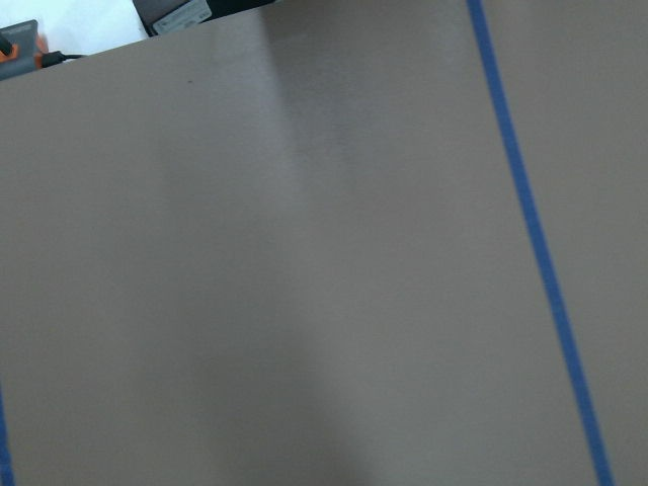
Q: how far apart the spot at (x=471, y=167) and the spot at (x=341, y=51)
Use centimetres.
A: 12.8 cm
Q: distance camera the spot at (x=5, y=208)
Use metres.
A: 0.351 m
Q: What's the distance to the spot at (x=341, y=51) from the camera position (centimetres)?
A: 34.6 cm
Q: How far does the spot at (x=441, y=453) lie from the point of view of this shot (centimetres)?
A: 31.5 cm
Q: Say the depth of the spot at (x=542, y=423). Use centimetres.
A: 31.3 cm
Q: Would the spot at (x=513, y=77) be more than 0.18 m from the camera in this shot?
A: yes
